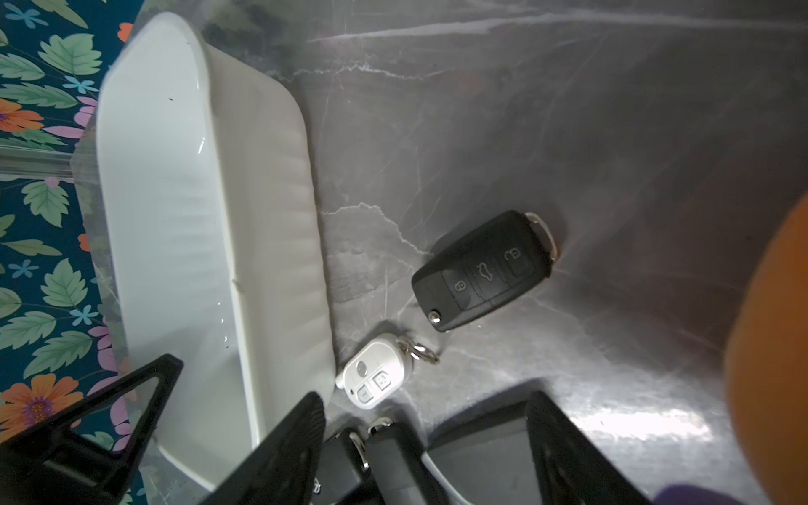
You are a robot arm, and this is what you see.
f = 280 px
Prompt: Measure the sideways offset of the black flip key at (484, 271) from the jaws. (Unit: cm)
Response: 3.0 centimeters right.

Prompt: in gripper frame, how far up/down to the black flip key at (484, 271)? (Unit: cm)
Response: 2.3 centimeters up.

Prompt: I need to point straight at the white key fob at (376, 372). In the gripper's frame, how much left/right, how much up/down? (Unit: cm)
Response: 2.3 centimeters left; 4.8 centimeters down.

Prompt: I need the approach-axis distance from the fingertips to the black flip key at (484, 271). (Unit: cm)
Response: 4.5 centimeters.

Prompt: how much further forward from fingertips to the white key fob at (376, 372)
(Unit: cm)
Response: 5.5 centimeters.

